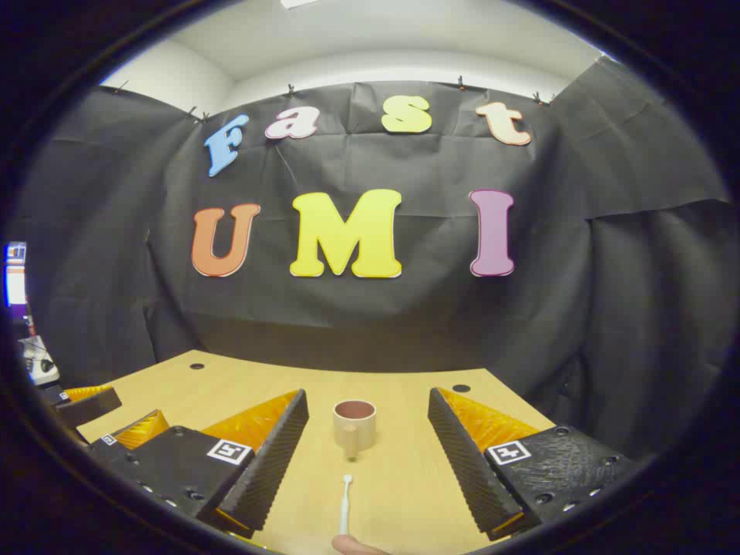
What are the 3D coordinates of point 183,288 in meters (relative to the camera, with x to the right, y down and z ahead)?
(-0.748, 0.044, 0.774)

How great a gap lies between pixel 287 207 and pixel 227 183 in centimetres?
34.0

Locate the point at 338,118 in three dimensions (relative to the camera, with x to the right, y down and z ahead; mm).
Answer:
(-134, -748, 810)

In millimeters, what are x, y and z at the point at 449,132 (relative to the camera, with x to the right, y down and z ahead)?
(303, -634, 756)

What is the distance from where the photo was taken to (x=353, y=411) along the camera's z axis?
1.305 feet

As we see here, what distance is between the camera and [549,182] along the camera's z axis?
25.68 inches

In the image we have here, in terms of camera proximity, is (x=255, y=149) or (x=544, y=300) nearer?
(x=544, y=300)

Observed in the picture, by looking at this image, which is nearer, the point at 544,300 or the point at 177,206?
the point at 544,300

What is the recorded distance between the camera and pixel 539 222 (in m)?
0.669

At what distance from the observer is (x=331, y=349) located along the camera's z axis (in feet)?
2.461

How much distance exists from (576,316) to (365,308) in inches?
29.95

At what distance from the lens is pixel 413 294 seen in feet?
2.379

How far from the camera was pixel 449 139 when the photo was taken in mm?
755

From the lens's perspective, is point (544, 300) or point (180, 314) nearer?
point (544, 300)

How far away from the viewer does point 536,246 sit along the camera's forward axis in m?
0.674

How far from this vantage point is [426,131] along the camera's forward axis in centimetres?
76.9

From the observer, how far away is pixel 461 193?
72.4 centimetres

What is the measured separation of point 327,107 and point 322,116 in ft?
0.231

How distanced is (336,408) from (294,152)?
940mm

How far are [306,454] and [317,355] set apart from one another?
449 millimetres

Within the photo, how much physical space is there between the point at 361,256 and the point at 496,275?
428mm
